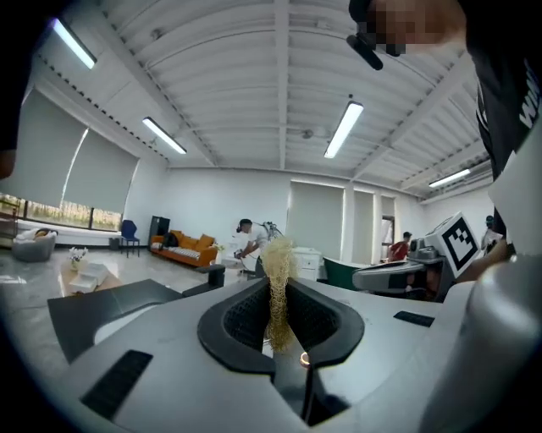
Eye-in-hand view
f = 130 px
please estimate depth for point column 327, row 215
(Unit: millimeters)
Approx. 3224 mm
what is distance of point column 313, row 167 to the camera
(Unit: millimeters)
Approx. 3105 mm
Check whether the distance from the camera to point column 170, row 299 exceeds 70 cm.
Nope
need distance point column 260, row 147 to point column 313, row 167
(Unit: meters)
Approx. 1.420 m
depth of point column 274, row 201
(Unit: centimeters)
Approx. 323.4 cm
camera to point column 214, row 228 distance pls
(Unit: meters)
Approx. 3.127 m
